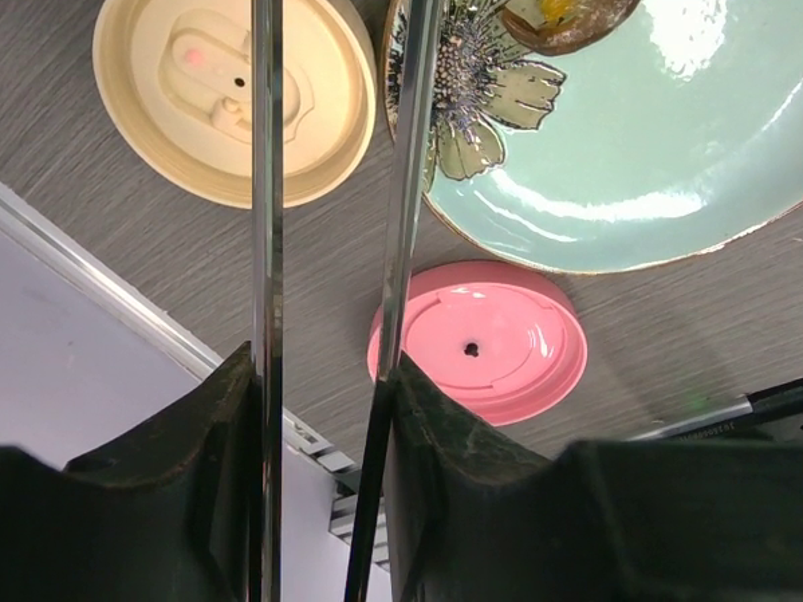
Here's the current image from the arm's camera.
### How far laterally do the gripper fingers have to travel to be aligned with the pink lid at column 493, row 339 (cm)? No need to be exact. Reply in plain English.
Taken left-right from the claw, the pink lid at column 493, row 339 is located 10 centimetres right.

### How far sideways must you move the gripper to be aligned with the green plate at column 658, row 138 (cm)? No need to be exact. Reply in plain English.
To line the gripper up with the green plate at column 658, row 138, it needs to move 14 centimetres right.

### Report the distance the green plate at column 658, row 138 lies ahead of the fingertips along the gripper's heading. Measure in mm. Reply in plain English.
The axial distance from the jaws to the green plate at column 658, row 138 is 124 millimetres.

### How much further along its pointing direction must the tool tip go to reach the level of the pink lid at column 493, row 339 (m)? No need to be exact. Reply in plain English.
Only counting the approach direction, the pink lid at column 493, row 339 is forward of the fingertip plane by 0.11 metres.

